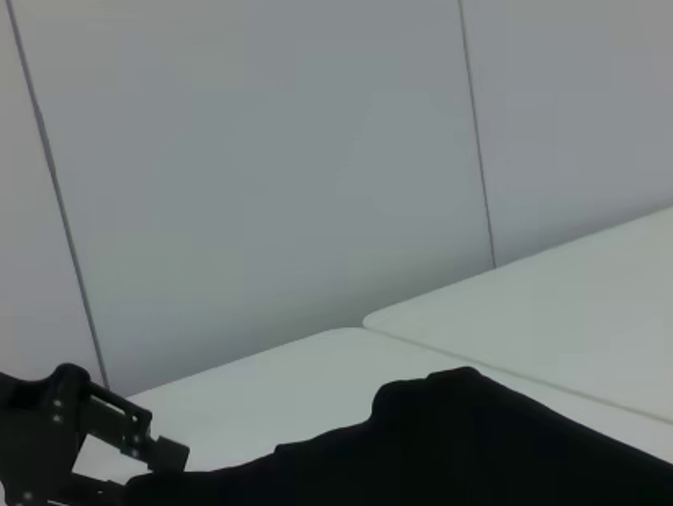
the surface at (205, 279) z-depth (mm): 845
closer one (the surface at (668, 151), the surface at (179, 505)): surface at (179, 505)
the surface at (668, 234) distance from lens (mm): 946
